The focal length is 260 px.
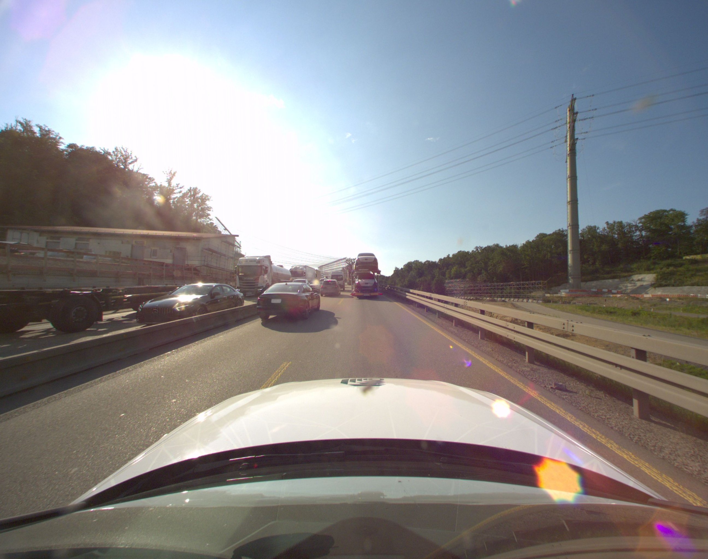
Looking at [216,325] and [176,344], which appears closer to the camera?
[176,344]

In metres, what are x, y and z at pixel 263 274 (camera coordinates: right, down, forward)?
(-8.63, -0.26, 24.00)

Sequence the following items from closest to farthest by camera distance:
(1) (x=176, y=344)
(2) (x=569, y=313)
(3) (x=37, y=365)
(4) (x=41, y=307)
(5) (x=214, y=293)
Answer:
(3) (x=37, y=365) < (1) (x=176, y=344) < (4) (x=41, y=307) < (5) (x=214, y=293) < (2) (x=569, y=313)

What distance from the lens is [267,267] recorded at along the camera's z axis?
2518 centimetres

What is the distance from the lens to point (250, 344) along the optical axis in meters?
6.32

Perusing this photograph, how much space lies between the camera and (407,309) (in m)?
13.2

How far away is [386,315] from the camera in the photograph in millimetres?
11414

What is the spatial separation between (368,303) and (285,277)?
18754 mm

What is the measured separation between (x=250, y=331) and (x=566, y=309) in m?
90.8

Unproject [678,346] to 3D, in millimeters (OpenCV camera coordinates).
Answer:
(3133, 667, 2601)

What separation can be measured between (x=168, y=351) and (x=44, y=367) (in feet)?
6.35

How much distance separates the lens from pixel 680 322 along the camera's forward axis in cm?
5621

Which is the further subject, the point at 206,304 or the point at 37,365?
the point at 206,304

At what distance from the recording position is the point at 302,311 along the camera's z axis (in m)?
9.55

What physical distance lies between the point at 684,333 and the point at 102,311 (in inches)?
2569

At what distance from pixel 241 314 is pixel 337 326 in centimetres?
436

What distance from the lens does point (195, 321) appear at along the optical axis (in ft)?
24.9

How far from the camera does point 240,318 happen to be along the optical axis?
33.8 feet

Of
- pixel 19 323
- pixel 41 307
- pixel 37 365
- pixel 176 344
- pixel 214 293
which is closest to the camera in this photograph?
pixel 37 365

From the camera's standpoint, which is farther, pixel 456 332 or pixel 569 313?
pixel 569 313

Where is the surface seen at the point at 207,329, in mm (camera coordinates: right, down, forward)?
(-4619, 1549, 8062)

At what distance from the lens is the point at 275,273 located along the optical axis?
28232mm

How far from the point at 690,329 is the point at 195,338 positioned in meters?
75.5
